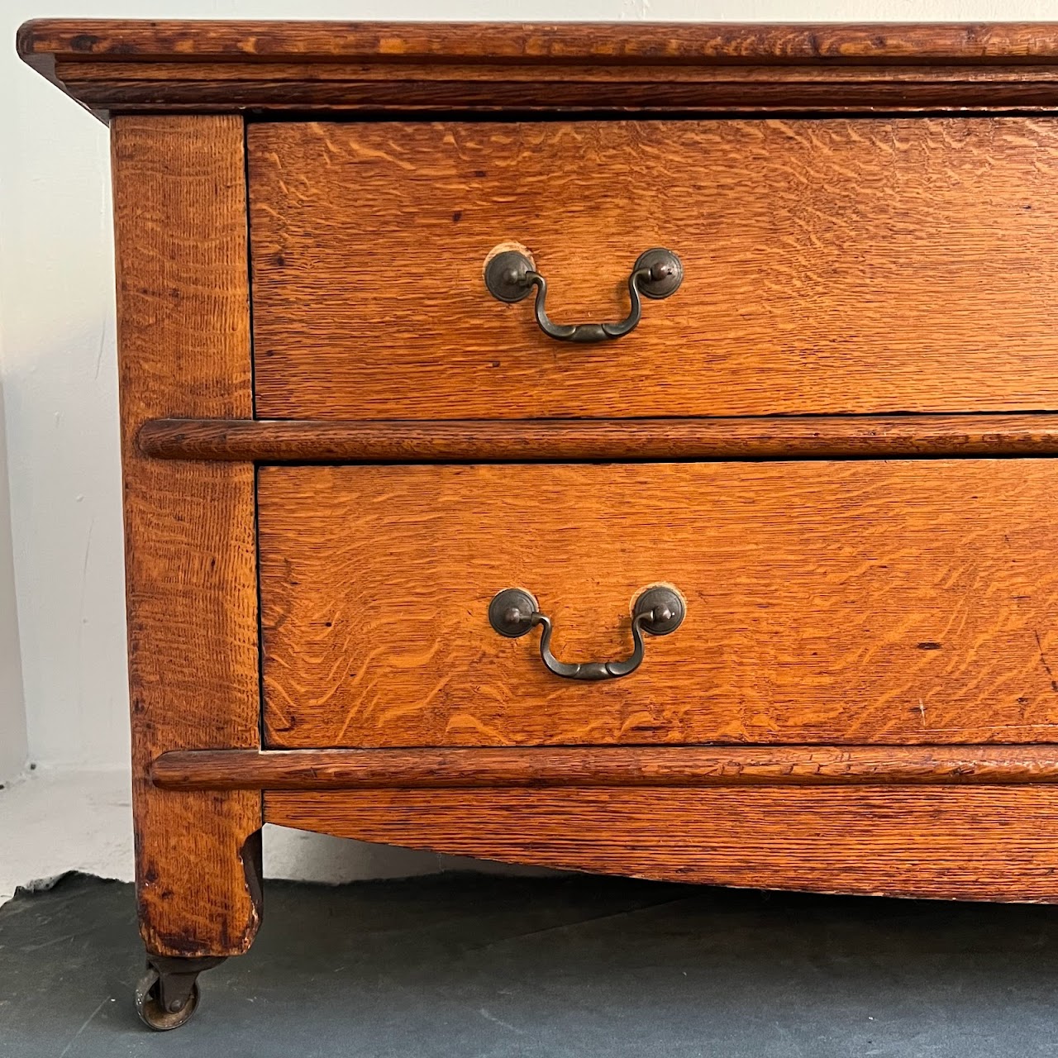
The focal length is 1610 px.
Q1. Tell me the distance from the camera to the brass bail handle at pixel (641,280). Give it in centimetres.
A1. The depth is 86.5 cm.

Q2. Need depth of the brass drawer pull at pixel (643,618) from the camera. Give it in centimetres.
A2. Roughly 87.3 cm.

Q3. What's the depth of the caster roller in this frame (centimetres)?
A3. About 92.5 cm from the camera.

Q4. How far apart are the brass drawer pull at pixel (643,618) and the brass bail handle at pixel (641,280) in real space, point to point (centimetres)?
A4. The distance is about 18.2 cm.

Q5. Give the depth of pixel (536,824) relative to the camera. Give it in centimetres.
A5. Somewhere near 89.6 cm.

